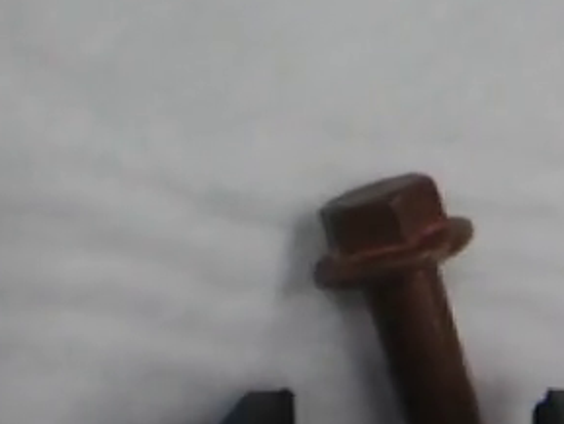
The estimated depth of point x=379, y=165 from the camera is 13.0 cm.
The estimated depth of point x=449, y=172 from the camera is 13.3 cm.
The distance between the camera and point x=289, y=53 comes out to 12.8 cm.
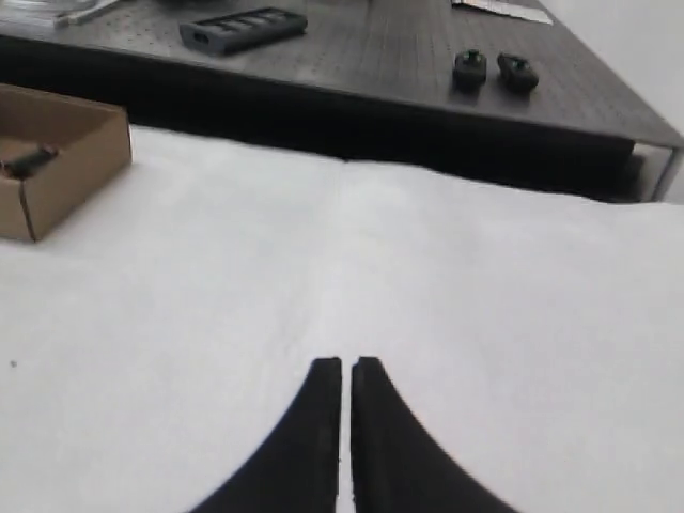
The estimated depth of point x=308, y=328 from the camera is 33.1 cm.
The estimated depth of point x=189, y=392 from the camera is 28.0 cm.
The distance between the camera and point x=8, y=222 comes out to 37.5 cm.
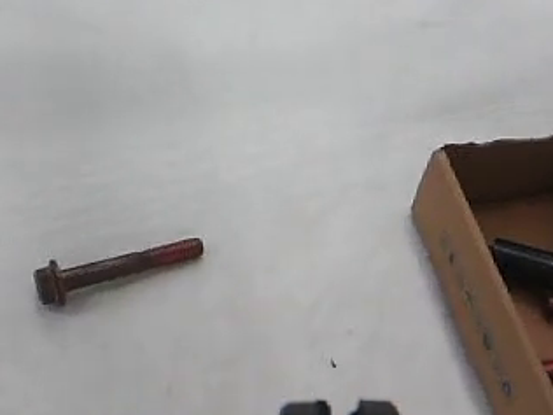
The estimated depth of point x=62, y=160 from the camera is 42.9 cm.
The estimated depth of point x=436, y=309 from the camera is 40.2 cm.
The distance between the camera and point x=466, y=158 comes out to 40.3 cm.
